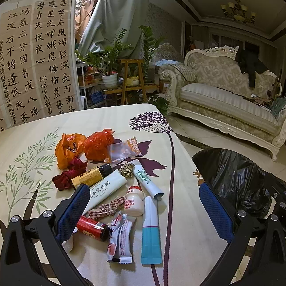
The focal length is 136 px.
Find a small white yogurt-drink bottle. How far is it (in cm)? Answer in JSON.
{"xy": [134, 200], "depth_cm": 16.3}
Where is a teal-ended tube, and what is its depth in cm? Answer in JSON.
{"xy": [151, 231], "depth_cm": 14.4}
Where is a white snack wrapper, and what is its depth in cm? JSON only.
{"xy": [120, 239], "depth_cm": 13.0}
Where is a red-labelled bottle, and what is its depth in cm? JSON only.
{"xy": [92, 228], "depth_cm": 13.1}
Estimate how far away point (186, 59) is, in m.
1.846
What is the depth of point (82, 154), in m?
0.266
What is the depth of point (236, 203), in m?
0.298
